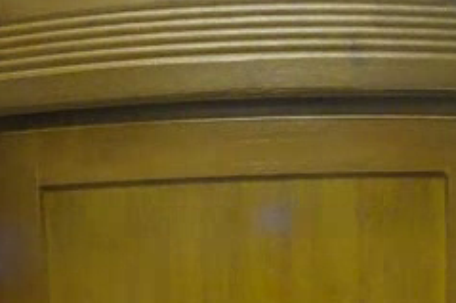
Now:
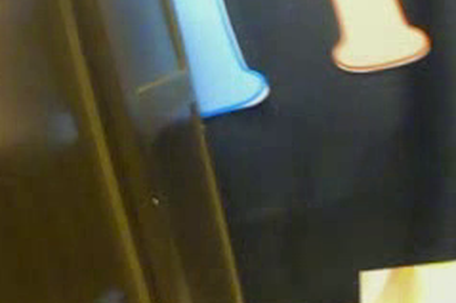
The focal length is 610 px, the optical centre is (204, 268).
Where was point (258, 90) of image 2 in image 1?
hidden
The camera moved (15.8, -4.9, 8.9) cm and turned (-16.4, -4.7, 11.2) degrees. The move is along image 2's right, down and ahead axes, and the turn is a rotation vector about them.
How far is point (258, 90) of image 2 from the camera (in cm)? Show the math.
Match in image 1: hidden, so can't triangulate
Estimated depth ≈ 88.2 cm
